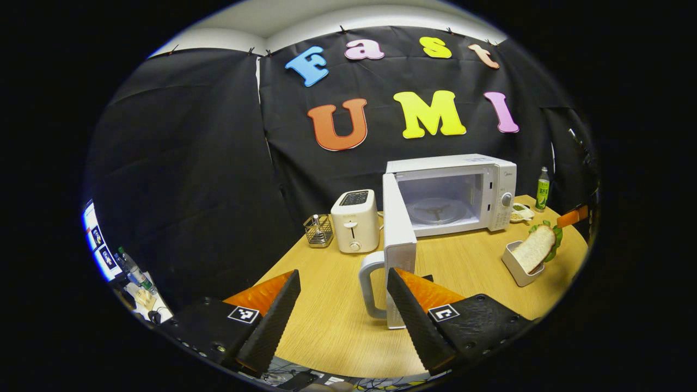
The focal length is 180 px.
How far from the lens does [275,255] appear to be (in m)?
0.825

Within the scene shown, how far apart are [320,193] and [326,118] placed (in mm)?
428

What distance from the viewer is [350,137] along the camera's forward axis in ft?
2.553

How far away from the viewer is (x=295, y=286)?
124 mm

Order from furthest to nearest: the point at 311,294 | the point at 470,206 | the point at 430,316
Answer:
the point at 470,206 → the point at 311,294 → the point at 430,316

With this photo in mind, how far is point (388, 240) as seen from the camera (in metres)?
0.147

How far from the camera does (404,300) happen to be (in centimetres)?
9.5

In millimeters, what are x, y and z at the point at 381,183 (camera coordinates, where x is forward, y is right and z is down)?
(812, 161, -83)

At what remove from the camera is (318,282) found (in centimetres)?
39.0

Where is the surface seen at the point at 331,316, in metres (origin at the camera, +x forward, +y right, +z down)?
(0.278, -0.033, 0.274)

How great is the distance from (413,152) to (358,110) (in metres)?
0.347

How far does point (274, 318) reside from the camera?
0.071 metres

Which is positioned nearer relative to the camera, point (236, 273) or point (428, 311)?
point (428, 311)

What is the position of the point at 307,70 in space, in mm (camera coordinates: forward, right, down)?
(694, -219, -805)

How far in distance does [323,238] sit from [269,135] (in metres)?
0.680

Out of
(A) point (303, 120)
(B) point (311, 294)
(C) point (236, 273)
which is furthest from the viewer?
(A) point (303, 120)

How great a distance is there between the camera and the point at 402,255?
0.464 ft

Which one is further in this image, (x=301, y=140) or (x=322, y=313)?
(x=301, y=140)

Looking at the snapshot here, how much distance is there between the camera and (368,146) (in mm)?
780

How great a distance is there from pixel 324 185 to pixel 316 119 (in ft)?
1.250

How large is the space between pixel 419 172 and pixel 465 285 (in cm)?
33.3

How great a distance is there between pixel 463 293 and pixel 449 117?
0.847 metres
